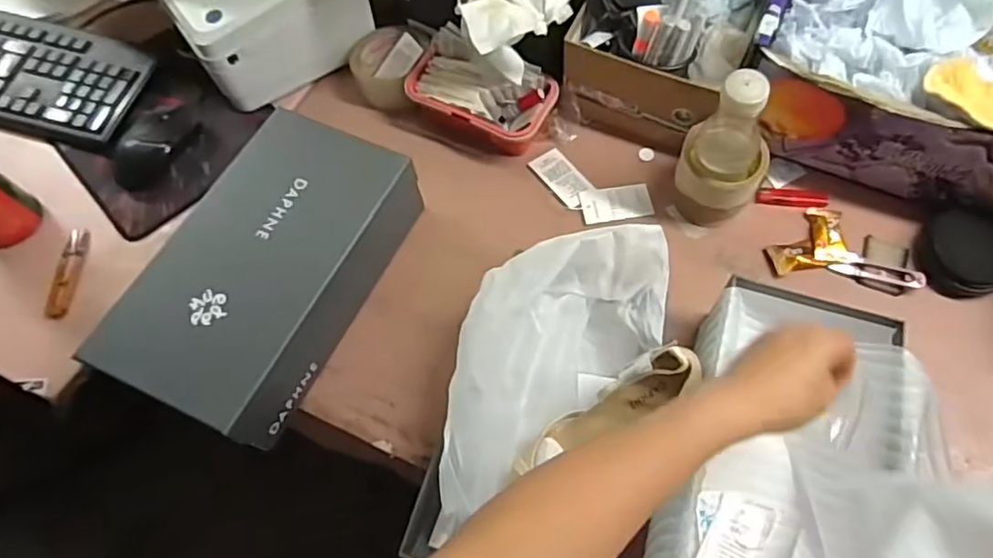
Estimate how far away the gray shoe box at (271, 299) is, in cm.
60.9
